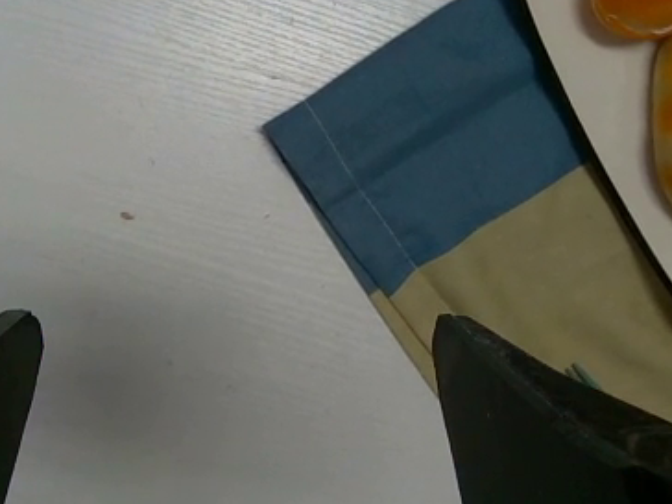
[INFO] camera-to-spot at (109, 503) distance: 38.2 centimetres
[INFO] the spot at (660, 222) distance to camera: 39.2 centimetres
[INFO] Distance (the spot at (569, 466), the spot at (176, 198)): 29.9 centimetres
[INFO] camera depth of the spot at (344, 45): 36.7 centimetres
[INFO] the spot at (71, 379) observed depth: 36.9 centimetres
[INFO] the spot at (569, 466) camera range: 9.2 centimetres
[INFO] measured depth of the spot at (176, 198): 36.4 centimetres
